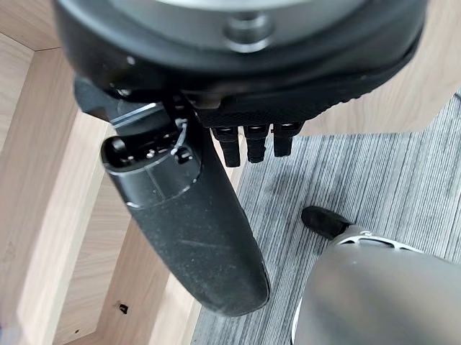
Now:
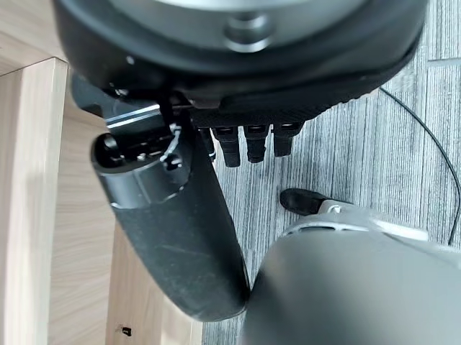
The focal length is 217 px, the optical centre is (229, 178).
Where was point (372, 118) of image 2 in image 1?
[413, 154]
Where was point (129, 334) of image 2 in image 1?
[125, 312]
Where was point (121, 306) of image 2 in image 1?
[123, 283]
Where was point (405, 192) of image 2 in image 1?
[432, 235]
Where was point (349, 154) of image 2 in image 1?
[383, 184]
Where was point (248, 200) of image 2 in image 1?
[268, 209]
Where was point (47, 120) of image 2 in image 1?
hidden
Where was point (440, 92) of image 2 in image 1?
out of view
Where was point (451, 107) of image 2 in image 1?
out of view
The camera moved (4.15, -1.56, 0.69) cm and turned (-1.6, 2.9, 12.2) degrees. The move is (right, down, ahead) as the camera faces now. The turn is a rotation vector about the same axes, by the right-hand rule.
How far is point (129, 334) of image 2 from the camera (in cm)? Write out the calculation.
In image 1: (125, 312)
Lens distortion: small
Without the rotation = (125, 312) rotated by (1.6, -2.9, -12.2) degrees = (144, 327)
Shift in x = 144 - 129 = 15 px
Pixels from centre = 144 - 229 = -85 px
Depth = (focal length * move right - pixels from centre * move ahead) / shift = (217 * 4.15 - (-85) * 0.69) / 15 = (900.55 - (-58.65)) / 15 = 959.2 / 15 = 63.9 cm
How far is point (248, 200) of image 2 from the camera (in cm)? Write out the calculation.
In image 1: (268, 209)
Lens distortion: small
Without the rotation = (268, 209) rotated by (1.6, -2.9, -12.2) degrees = (262, 195)
Shift in x = 262 - 248 = 14 px
Pixels from centre = 262 - 229 = 33 px
Depth = (focal length * move right - pixels from centre * move ahead) / shift = (217 * 4.15 - 33 * 0.69) / 14 = (900.55 - 22.77) / 14 = 877.78 / 14 = 62.7 cm
